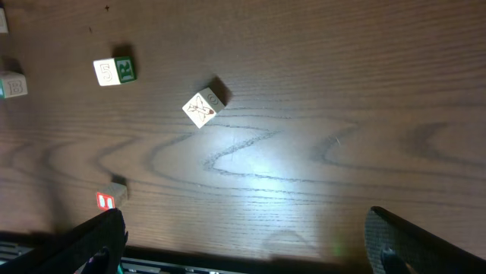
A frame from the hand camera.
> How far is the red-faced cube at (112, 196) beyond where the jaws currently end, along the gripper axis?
8.4 inches ahead.
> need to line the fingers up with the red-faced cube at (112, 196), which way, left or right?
Left for the red-faced cube at (112, 196).
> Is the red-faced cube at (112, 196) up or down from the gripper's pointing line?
Move down.
